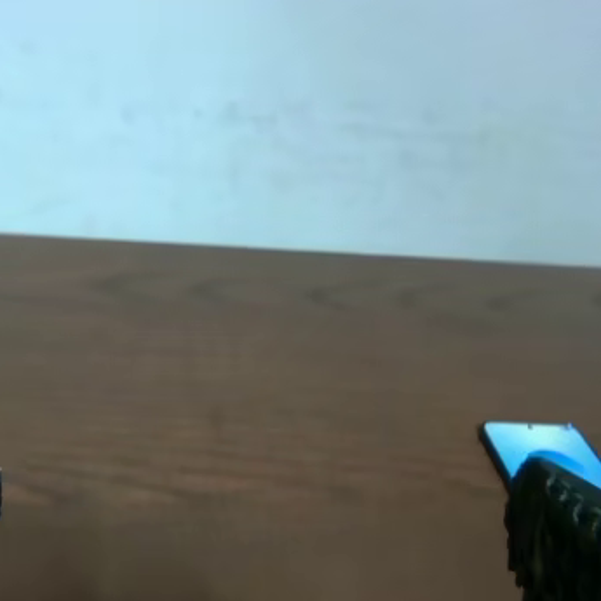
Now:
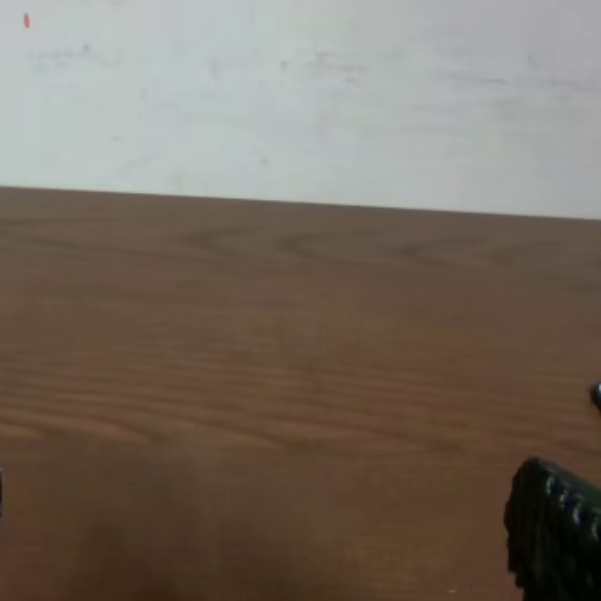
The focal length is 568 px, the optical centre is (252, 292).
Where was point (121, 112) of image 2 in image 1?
[30, 154]
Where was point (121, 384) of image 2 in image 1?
[23, 442]
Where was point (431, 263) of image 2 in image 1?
[336, 307]
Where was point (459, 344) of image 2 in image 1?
[359, 387]
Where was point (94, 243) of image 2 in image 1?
[1, 289]
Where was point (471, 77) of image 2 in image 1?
[371, 130]
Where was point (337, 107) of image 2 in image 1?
[246, 154]
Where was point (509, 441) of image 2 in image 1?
[403, 484]
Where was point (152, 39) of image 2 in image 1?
[62, 84]
